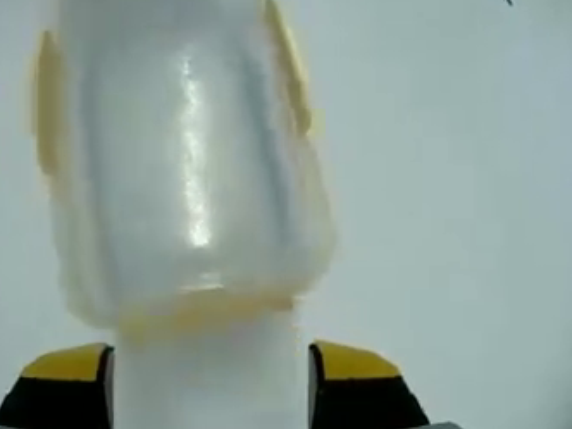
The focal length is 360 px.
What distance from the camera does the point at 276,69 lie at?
224 mm

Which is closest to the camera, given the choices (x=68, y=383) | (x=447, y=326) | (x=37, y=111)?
(x=68, y=383)

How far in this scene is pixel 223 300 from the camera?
19.9cm

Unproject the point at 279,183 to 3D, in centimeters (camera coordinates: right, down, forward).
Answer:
(-0.3, -1.8, 21.5)

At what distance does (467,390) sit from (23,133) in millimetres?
358

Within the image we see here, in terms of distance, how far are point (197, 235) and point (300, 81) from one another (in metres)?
0.12

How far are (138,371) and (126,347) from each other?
0.02 metres

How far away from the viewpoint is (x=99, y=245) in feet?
0.61

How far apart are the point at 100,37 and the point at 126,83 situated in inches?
1.73

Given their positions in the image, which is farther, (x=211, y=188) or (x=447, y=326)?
(x=447, y=326)

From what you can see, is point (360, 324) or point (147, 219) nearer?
point (147, 219)

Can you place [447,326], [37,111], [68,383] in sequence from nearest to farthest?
1. [68,383]
2. [37,111]
3. [447,326]

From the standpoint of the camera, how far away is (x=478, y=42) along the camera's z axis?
27.5 cm

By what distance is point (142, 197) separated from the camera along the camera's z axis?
0.641ft

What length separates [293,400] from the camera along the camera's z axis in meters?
0.20

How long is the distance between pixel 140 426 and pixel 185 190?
145mm

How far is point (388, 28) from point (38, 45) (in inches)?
10.29

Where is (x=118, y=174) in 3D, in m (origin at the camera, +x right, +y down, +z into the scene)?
(-0.096, -0.022, 0.194)

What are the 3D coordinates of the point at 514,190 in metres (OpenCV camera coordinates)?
(0.191, -0.013, 0.259)

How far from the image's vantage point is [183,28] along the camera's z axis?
0.702 feet

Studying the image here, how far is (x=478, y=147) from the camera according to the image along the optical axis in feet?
0.83

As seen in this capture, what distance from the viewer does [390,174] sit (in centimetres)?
23.2

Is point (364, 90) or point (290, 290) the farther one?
point (364, 90)
